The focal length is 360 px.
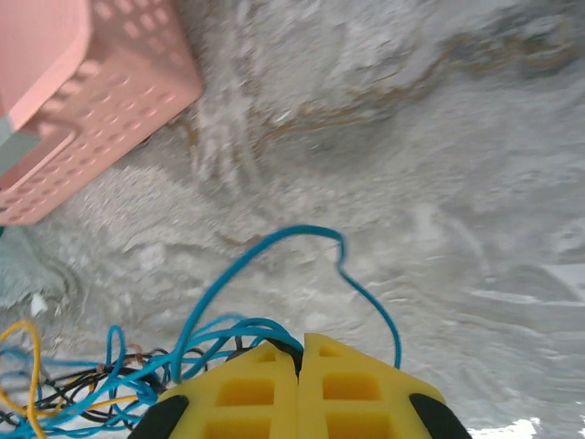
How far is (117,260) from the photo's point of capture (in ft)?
0.811

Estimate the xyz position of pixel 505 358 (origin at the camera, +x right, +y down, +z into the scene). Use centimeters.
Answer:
(8.8, 5.8, 14.7)

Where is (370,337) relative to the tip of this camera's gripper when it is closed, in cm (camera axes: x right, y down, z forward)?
(3.6, 2.1, 7.8)

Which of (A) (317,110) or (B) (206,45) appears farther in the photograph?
(B) (206,45)

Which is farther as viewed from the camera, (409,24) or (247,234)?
(247,234)

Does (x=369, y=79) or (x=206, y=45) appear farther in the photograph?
(x=206, y=45)

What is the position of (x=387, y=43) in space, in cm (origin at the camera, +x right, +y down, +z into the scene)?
(4.5, -8.5, 17.1)

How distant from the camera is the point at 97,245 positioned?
25.6 centimetres

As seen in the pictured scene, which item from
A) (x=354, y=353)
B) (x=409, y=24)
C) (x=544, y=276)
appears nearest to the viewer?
(x=354, y=353)

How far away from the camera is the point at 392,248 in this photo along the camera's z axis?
0.550ft

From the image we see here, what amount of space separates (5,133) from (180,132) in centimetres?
8.9

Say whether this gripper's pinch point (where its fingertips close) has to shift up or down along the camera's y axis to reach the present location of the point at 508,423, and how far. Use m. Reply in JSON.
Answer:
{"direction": "down", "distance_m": 0.049}

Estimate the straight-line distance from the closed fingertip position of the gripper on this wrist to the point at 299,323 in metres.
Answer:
0.096

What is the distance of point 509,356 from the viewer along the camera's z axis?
146mm

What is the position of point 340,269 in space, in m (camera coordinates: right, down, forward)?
(0.023, 0.024, 0.177)

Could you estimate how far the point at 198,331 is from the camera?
0.690 feet

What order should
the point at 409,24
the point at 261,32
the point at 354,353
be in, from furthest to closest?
the point at 261,32 > the point at 409,24 > the point at 354,353

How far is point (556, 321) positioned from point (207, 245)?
174 millimetres

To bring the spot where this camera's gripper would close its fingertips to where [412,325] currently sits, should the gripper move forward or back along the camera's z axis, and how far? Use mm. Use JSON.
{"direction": "forward", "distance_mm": 70}

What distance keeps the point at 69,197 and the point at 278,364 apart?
0.841 feet

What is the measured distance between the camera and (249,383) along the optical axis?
7.2 cm

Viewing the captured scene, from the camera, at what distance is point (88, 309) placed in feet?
0.851

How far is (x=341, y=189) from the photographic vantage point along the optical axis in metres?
0.179

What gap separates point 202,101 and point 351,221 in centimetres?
11.9

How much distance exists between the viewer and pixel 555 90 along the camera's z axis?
142mm

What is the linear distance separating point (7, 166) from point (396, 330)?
8.19 inches

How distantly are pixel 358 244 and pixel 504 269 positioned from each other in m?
0.063
